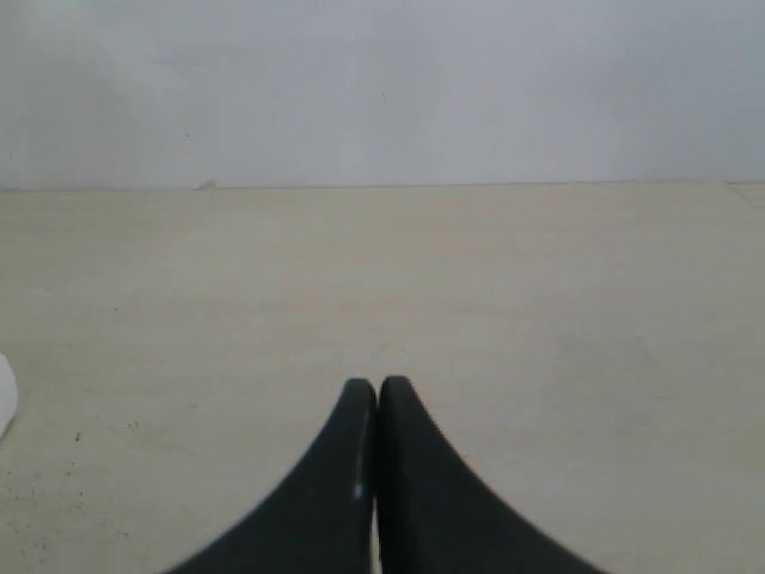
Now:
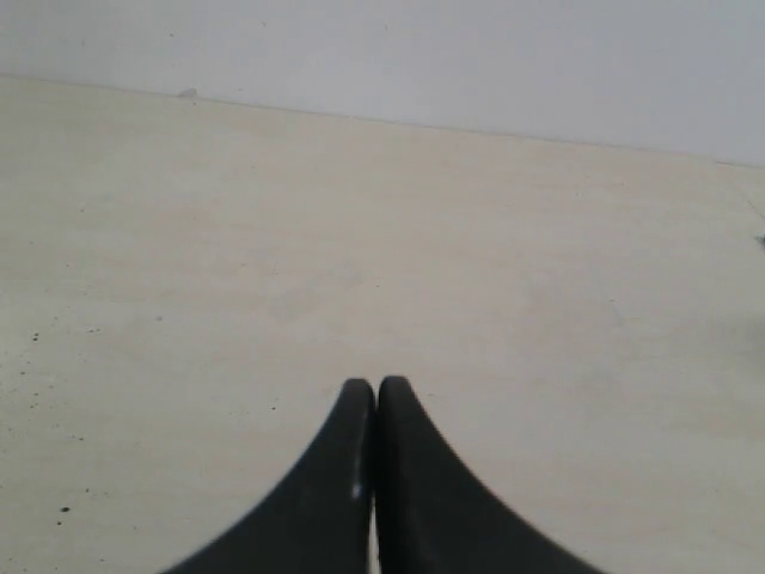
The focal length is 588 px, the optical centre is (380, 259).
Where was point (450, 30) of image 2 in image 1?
[445, 96]
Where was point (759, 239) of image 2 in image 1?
out of view
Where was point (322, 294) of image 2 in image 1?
[347, 364]
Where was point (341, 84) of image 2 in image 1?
[349, 158]
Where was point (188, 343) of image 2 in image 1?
[221, 428]
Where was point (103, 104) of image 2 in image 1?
[130, 205]
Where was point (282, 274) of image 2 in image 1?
[307, 348]
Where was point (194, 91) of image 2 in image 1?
[213, 182]
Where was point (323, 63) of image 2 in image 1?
[330, 142]
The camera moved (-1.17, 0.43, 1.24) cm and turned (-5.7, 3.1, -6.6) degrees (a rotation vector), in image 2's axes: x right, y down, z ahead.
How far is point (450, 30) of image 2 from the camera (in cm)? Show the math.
In image 1: (445, 96)
Lens distortion: small
With the camera's turn undone = (445, 96) rotated by (5.7, -3.1, 6.6) degrees = (437, 39)
Shift in x = 437 - 450 = -13 px
Pixels from centre = 437 - 380 = 57 px
Depth = (focal length · move right - pixels from centre · move ahead) / shift = (588 · (-1.17) - 57 · 1.24) / (-13) = (-687.96 - 70.68) / (-13) = -758.64 / (-13) = 58.4 cm
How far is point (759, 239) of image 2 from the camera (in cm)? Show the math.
In image 1: out of view, so can't triangulate
Depth by eye ≈ 51.8 cm
